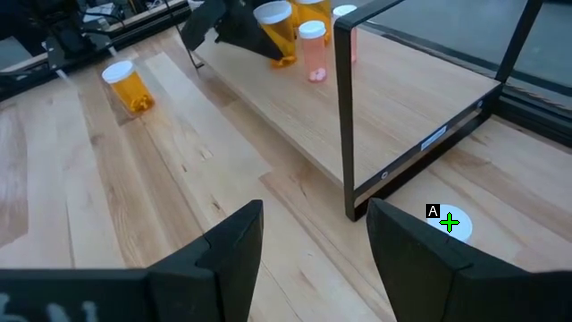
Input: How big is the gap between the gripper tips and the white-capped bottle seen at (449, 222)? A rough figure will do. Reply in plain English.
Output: 122 mm in a straight line.
